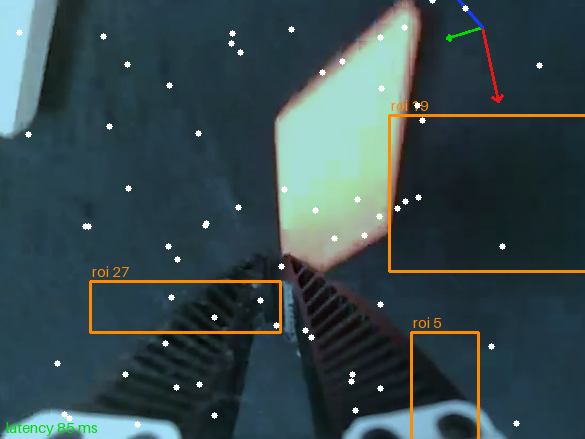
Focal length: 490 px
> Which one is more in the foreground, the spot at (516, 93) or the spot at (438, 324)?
the spot at (516, 93)
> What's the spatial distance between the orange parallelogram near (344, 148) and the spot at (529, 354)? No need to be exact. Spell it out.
nine centimetres
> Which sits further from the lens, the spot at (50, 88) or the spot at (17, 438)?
the spot at (50, 88)
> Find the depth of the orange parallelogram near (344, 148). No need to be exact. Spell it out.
eleven centimetres
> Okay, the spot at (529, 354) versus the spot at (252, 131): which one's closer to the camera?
the spot at (252, 131)
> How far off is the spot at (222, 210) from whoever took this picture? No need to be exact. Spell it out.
thirteen centimetres
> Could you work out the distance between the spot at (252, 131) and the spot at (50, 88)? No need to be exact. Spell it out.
five centimetres
